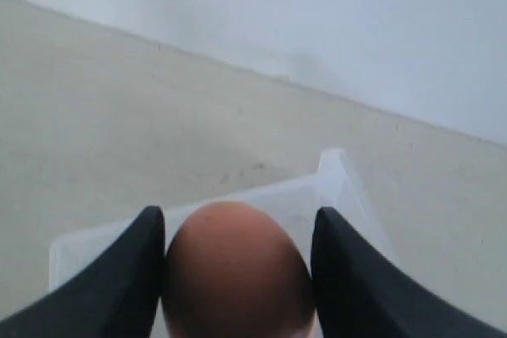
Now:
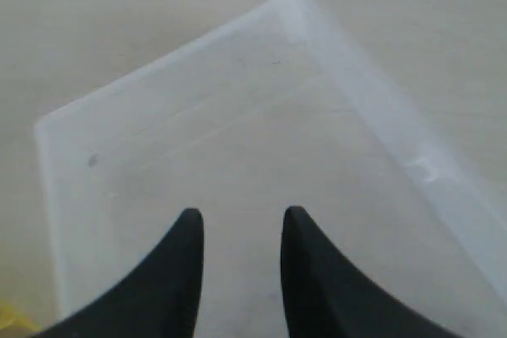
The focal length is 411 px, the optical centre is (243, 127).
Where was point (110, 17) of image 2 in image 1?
[140, 95]
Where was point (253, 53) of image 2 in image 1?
[281, 187]
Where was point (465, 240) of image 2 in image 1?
out of view
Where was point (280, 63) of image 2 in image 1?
[306, 206]
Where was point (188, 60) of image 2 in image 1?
[216, 174]
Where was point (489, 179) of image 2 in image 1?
out of view
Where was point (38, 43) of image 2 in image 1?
[57, 100]
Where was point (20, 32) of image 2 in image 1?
[39, 79]
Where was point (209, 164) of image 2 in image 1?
hidden
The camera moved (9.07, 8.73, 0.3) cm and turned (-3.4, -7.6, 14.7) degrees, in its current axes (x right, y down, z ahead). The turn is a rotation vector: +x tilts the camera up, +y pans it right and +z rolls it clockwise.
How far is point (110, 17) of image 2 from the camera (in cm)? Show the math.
Same point in image 1: (140, 95)
Lens distortion: small
Without the rotation = (140, 95) rotated by (3.4, 7.6, -14.7) degrees = (188, 92)
Parallax in x = 188 - 110 = 78 px
Pixels from centre = 188 - 243 = -55 px
Depth = (focal length * move right - pixels from centre * move ahead) / parallax = (411 * 9.07 - (-55) * 0.3) / 78 = (3727.77 - (-16.5)) / 78 = 3744.27 / 78 = 48.0 cm
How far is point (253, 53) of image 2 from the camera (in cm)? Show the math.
Same point in image 1: (281, 187)
Lens distortion: small
Without the rotation = (281, 187) rotated by (3.4, 7.6, -14.7) degrees = (347, 145)
Parallax in x = 347 - 253 = 94 px
Pixels from centre = 347 - 243 = 104 px
Depth = (focal length * move right - pixels from centre * move ahead) / parallax = (411 * 9.07 - 104 * 0.3) / 94 = (3727.77 - 31.2) / 94 = 3696.57 / 94 = 39.3 cm
